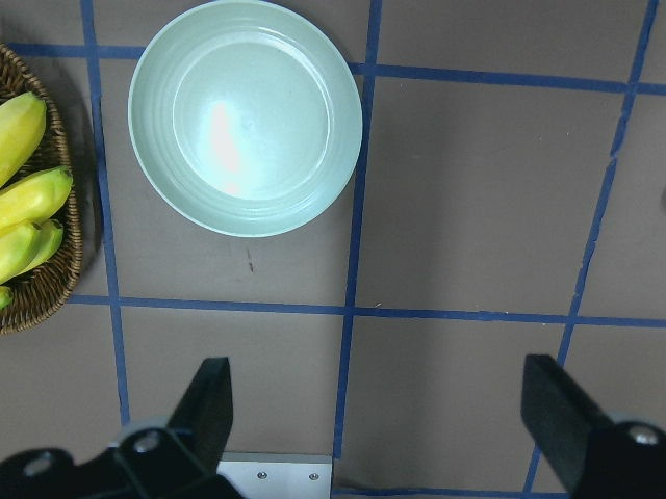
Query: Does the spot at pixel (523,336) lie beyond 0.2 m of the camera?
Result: Yes
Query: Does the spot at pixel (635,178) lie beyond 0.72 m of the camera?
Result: No
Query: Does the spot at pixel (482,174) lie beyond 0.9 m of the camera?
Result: No
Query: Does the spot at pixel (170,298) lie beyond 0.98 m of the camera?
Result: No
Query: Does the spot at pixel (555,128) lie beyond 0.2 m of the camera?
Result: Yes
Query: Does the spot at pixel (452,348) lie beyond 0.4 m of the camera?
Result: Yes
